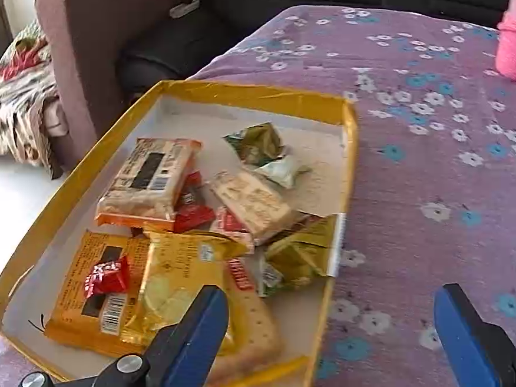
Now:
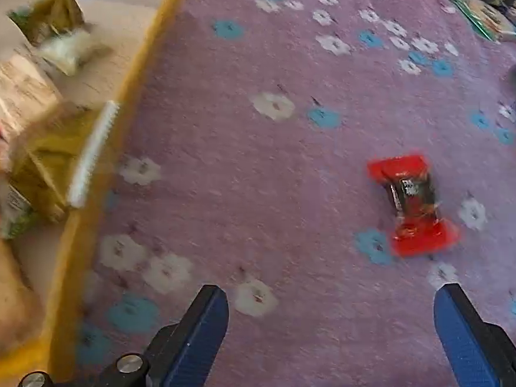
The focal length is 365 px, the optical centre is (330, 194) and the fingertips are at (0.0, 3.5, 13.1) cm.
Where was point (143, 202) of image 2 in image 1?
[354, 278]
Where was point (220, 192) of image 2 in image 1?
[406, 272]
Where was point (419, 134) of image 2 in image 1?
out of view
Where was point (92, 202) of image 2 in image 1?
[333, 276]
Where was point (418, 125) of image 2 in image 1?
out of view
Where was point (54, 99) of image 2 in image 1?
[286, 207]
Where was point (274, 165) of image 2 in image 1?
[441, 253]
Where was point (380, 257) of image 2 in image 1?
[513, 312]
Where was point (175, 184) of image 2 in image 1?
[375, 266]
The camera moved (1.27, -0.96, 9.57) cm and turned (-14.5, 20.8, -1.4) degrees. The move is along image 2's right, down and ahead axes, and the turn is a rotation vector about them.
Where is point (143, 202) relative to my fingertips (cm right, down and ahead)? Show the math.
In image 1: (354, 278)
Lens distortion: too large to triangulate
Depth by eye ≈ 15.8 cm
Right of the camera ≈ -9.0 cm
Down from the camera ≈ 0.4 cm
From the fingertips = (right, down, depth) − fingertips = (-9.0, 0.4, 15.8) − (0.0, 3.5, 13.1) = (-9.0, -3.1, 2.7) cm
Is that point where the fingertips would close? no
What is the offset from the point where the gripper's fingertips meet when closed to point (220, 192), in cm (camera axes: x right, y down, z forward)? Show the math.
In image 1: (406, 272)
Lens distortion: too large to triangulate
Depth by eye ≈ 17.6 cm
Right of the camera ≈ -5.5 cm
Down from the camera ≈ -0.1 cm
From the fingertips = (right, down, depth) − fingertips = (-5.5, -0.1, 17.6) − (0.0, 3.5, 13.1) = (-5.5, -3.6, 4.5) cm
Is that point where the fingertips would close? no
